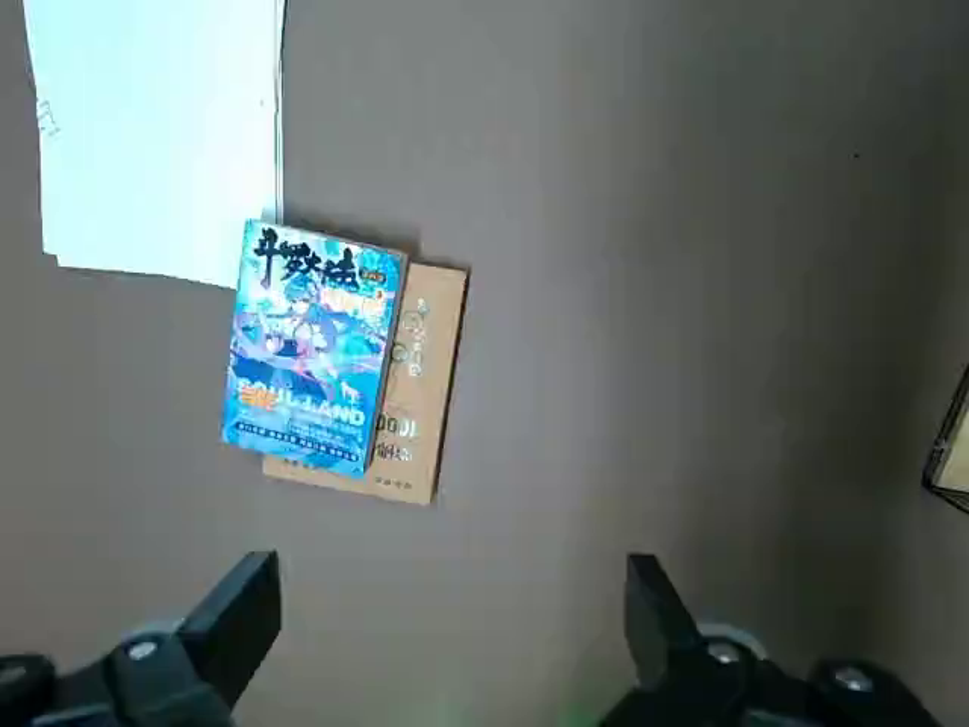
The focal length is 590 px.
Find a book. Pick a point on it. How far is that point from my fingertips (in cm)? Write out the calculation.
Where the fingertips would meet: pixel (456, 562), depth ≈ 15.6 cm
Book: pixel (318, 296), depth ≈ 51.5 cm
Forward = object depth − fingertip depth = 51.5 − 15.6 = 35.9 cm
Right of the fingertips ≈ -14.0 cm
Down from the fingertips ≈ -11.7 cm
Straight-line distance = √(forward² + right² + down²) = √(35.9² + (-14.0)² + (-11.7)²) = 40.3 cm
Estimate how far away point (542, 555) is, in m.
0.603
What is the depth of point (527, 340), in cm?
54.9
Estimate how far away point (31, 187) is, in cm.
54.1
